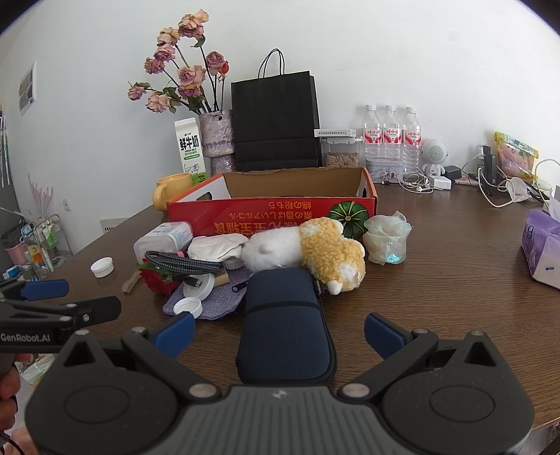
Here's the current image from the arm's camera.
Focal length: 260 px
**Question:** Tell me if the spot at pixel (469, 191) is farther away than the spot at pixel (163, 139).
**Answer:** Nope

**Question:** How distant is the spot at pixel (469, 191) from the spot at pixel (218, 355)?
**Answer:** 29.3 inches

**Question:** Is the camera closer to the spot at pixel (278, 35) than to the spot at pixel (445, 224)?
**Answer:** Nope

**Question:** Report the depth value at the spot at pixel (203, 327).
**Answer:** 9.5 inches

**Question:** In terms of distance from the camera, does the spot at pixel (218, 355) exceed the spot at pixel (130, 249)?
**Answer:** Nope

